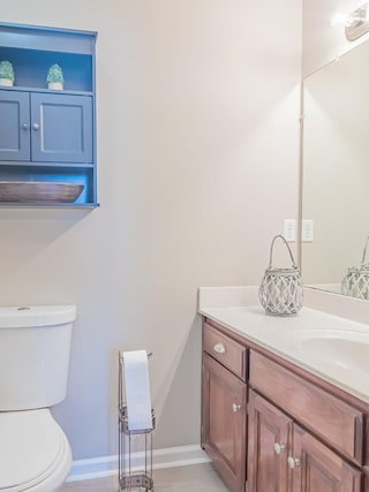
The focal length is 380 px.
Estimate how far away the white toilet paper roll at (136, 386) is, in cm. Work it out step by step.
Edges: (134, 350), (139, 431)
Physical size ≈ 35.7 cm
Size in the image = √((139 − 134)² + (431 − 350)²) = 81 px
Depth = focal length × physical size ÷ size in the image = 380 × 35.7 ÷ 81 = 167.5 cm
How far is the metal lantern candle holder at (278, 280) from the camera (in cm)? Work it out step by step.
Edges: (281, 234), (280, 316)
Physical size ≈ 37.9 cm
Size in the image = √((281 − 280)² + (316 − 234)²) = 82 px
Depth = focal length × physical size ÷ size in the image = 380 × 37.9 ÷ 82 = 175.6 cm
